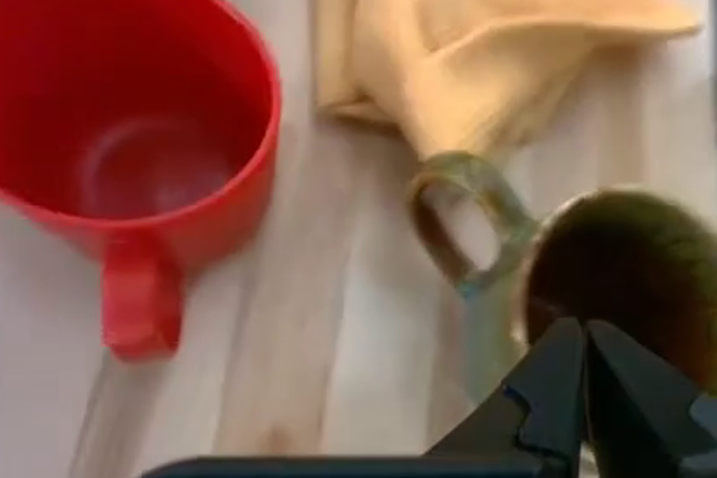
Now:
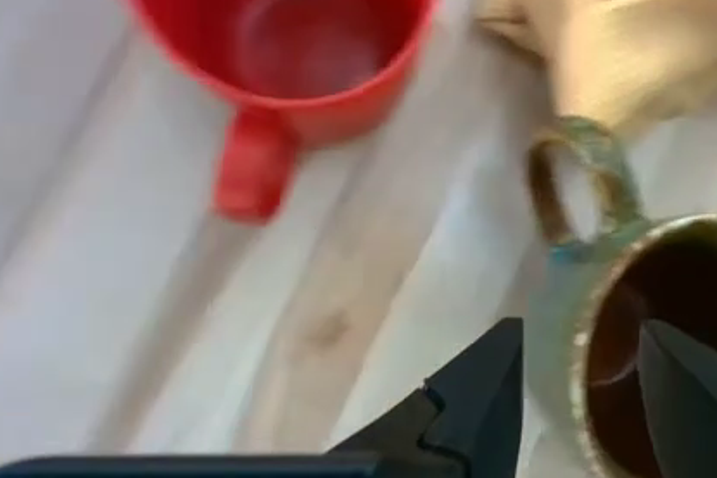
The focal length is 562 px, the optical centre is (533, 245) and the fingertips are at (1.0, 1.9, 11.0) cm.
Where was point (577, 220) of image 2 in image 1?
[476, 255]
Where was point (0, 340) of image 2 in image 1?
out of view
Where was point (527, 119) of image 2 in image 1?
[398, 184]
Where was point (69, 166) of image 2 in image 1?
out of view
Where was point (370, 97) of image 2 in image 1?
[241, 194]
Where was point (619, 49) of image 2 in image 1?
[458, 92]
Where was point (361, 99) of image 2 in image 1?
[233, 195]
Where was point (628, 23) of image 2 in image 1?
[458, 68]
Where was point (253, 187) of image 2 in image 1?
[147, 315]
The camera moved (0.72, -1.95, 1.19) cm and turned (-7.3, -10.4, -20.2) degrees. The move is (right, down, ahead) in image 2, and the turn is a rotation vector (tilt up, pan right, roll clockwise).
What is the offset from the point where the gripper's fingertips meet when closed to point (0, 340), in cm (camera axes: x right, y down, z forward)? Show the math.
In image 1: out of view, so can't triangulate
Depth ≈ 22.6 cm
Right of the camera ≈ -21.7 cm
Down from the camera ≈ 3.9 cm
From the fingertips = (right, down, depth) - fingertips = (-21.7, 3.9, 22.6) - (1.0, 1.9, 11.0) = (-22.7, 2.0, 11.6) cm
Is that point where the fingertips would close? no
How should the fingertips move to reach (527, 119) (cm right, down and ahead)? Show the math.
In image 1: (398, 184)
Lens distortion: small
With the camera's turn undone = (398, 184) rotated by (7.3, 10.4, 20.2) degrees = (540, 88)
Disparity in y = 88 - 119 = -31 px
Pixels from centre = 88 - 245 = -157 px
Depth = (focal length × move down - pixels from centre × move ahead) / disparity = (562 × (-1.95) - (-157) × 1.19) / (-31) = (-1095.9 - (-186.83)) / (-31) = -909.07 / (-31) = 29.3 cm
Right of the camera = (x - centre x) × depth / focal length = (527 - 533) × 29.3 / 562 = -0.3 cm
Down from the camera = (y - centre y) × depth / focal length = (119 - 245) × 29.3 / 562 = -6.6 cm
From the fingertips = (right, down, depth) - fingertips = (-0.3, -6.6, 29.3) - (1.0, 1.9, 11.0) = (-1.3, -8.5, 18.3) cm
Is that point where the fingertips would close? no
